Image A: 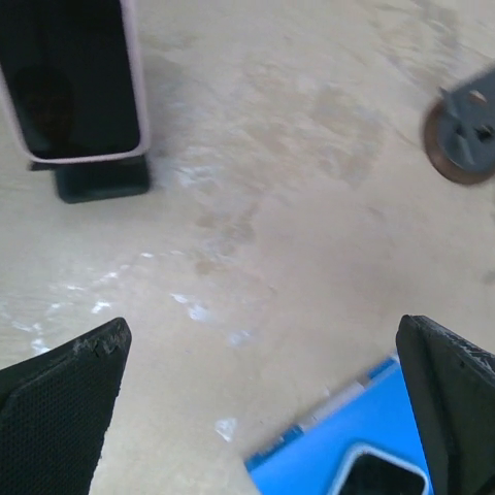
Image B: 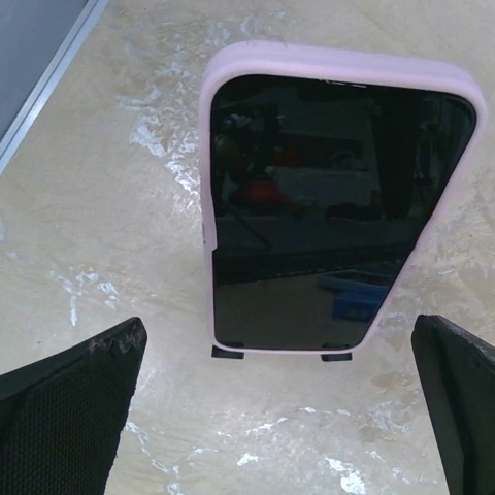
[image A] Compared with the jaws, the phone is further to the left in the image.
